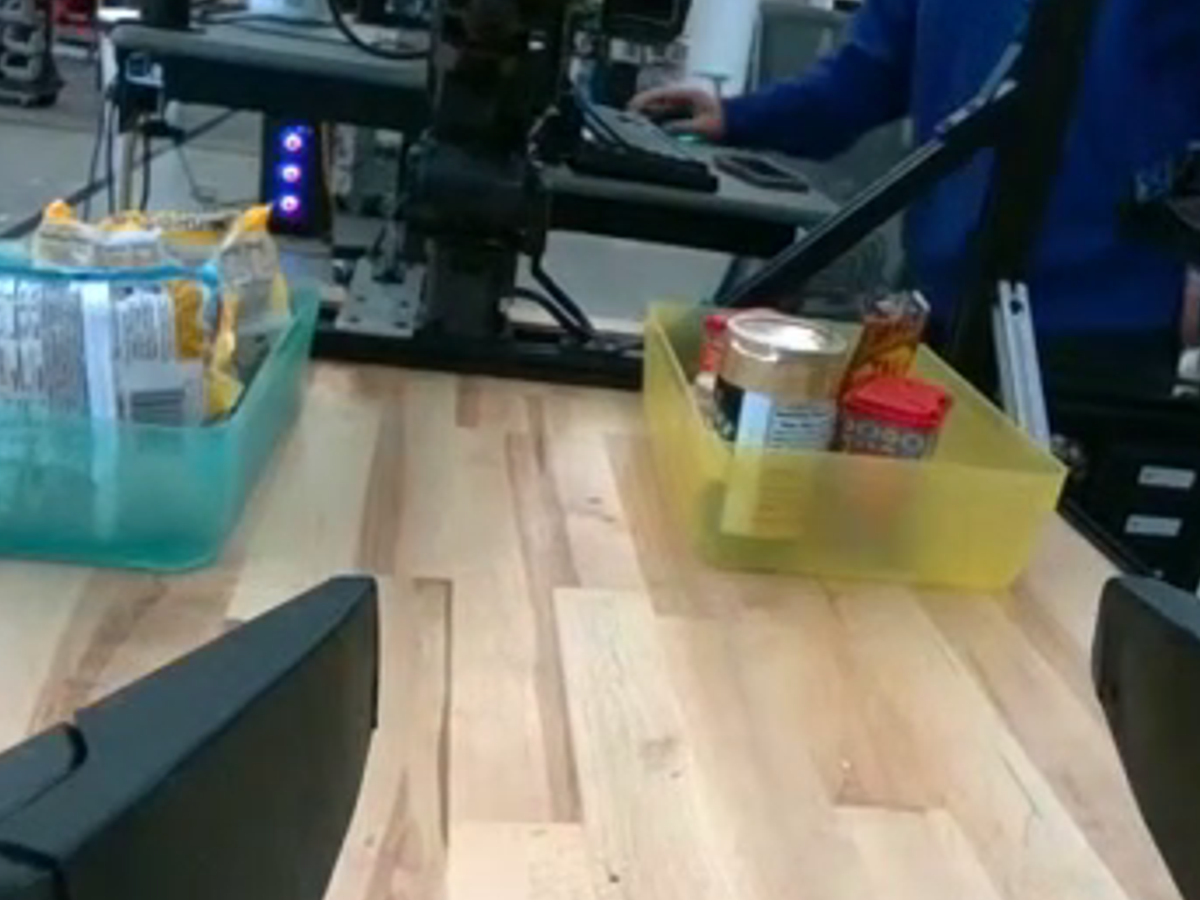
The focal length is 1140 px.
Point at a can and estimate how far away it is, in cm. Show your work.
Position in the image: (781, 376)
Endpoints: (723, 418), (830, 438)
Span in pixels = √((830 − 723)² + (438 − 418)²) = 109 px
Actual span ≈ 5.1 cm
Depth = focal length × actual span / span in pixels = 1140 × 5.1 / 109 = 53.3 cm
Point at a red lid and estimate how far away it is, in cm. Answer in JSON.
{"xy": [897, 397], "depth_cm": 56.9}
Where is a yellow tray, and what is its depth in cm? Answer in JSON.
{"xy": [935, 520], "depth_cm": 54.7}
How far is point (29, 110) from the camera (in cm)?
504.7
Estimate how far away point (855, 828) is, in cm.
38.1
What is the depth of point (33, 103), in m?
4.834
